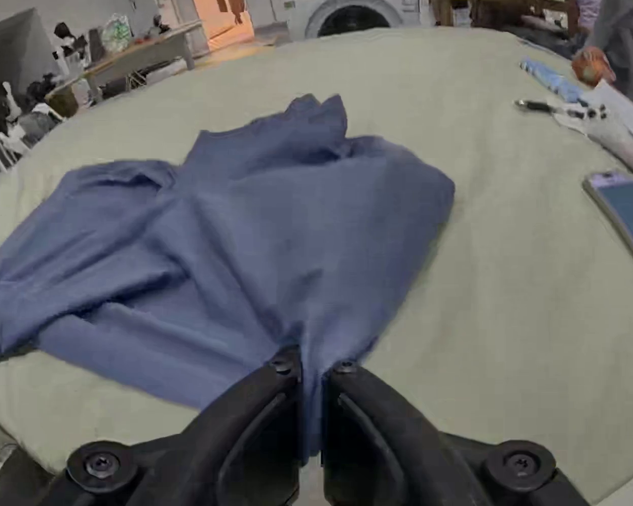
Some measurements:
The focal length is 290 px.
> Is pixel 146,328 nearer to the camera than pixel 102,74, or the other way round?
pixel 146,328
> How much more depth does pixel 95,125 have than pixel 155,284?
44.8 cm
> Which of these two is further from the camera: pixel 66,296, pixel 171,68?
pixel 171,68
